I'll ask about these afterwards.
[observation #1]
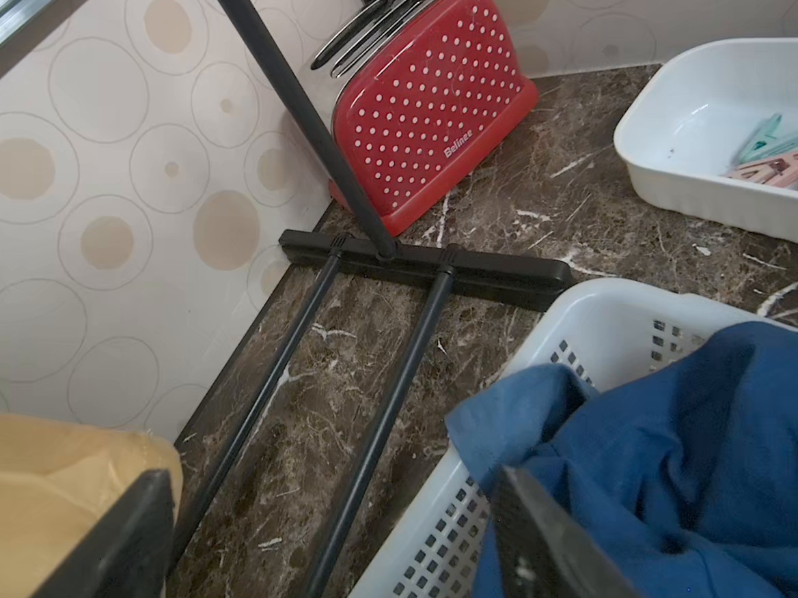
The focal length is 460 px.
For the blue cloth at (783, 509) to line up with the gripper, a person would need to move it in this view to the left.
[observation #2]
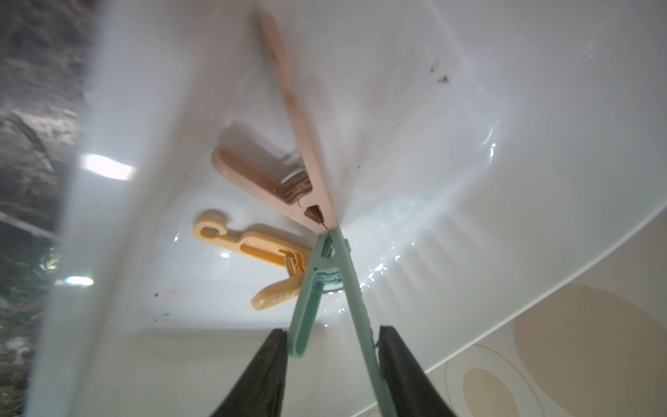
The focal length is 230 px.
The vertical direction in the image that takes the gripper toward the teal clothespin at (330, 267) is up.
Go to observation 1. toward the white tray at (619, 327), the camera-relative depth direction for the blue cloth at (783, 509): farther
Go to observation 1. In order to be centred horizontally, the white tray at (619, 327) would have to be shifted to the left.
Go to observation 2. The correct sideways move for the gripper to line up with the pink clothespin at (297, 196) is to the left.
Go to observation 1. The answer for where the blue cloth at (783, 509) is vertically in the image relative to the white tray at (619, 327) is down.
